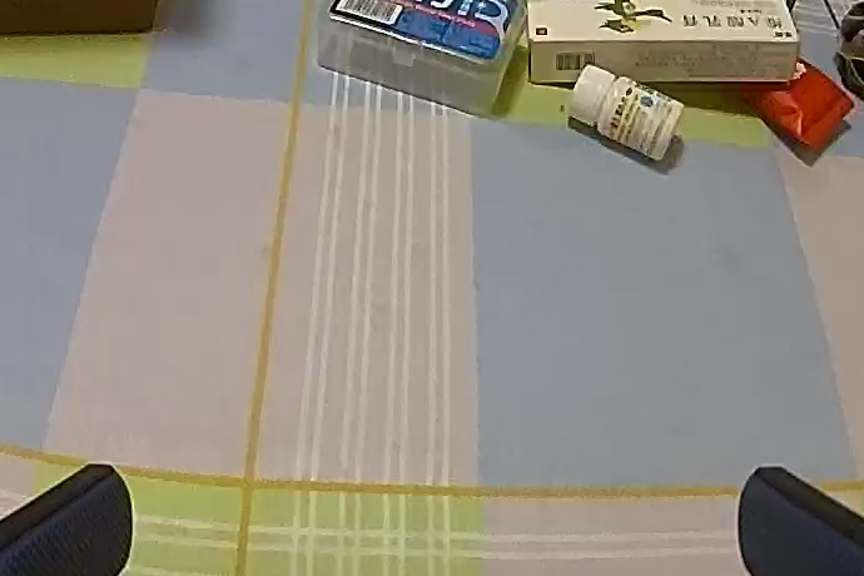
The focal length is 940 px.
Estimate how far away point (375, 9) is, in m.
0.38
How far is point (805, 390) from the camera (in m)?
0.33
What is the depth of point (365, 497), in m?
0.28
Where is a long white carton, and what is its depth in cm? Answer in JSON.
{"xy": [660, 39], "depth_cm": 38.8}
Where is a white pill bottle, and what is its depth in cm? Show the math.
Position in the image: (626, 110)
Opposite edges: (571, 89), (675, 138)
Apparent span = √((675 - 571)² + (138 - 89)²) = 115 px
Actual span ≈ 4.8 cm
Depth = focal length · actual span / apparent span = 940 · 4.8 / 115 = 39.2 cm
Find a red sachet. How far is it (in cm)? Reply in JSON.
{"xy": [809, 107], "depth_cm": 40.5}
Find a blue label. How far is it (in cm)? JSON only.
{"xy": [416, 31], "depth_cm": 37.6}
